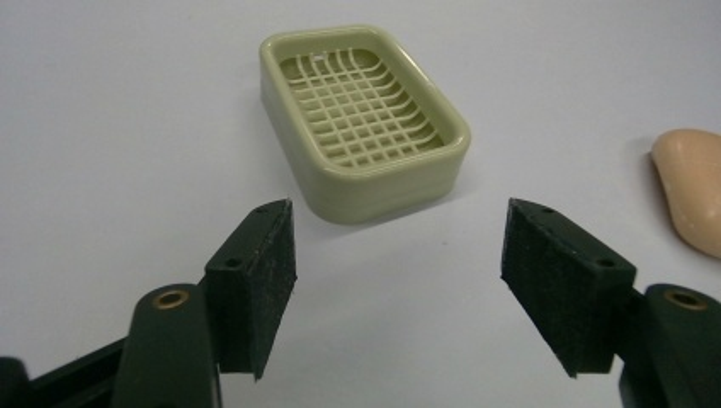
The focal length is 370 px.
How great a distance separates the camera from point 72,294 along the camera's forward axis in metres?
0.147

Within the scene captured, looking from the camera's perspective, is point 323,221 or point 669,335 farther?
point 323,221

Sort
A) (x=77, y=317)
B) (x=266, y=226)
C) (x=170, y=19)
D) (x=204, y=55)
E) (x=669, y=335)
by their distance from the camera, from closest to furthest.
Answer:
(x=669, y=335) → (x=266, y=226) → (x=77, y=317) → (x=204, y=55) → (x=170, y=19)

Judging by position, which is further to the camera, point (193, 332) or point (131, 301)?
point (131, 301)

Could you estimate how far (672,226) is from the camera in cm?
20.6

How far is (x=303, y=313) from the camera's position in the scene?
0.153m

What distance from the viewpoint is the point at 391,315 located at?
0.516 feet

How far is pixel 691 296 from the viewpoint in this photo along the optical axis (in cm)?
6.5

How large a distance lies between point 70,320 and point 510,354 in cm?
17.6

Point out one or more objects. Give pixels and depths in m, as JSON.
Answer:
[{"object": "soap", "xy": [692, 192], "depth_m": 0.197}, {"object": "dish", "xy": [366, 119], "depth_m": 0.209}]

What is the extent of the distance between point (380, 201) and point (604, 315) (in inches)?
4.52

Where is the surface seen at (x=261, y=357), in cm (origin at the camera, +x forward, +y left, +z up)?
(7.5, 2.0, -3.1)

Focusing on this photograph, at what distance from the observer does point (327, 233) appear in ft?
0.584

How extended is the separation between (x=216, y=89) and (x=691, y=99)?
35.7 cm

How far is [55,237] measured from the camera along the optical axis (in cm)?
16.0

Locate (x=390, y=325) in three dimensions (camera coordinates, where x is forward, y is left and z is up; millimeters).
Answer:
(155, -12, -51)

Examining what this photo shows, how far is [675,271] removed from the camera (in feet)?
0.616

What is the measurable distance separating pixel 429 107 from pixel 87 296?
18.1cm
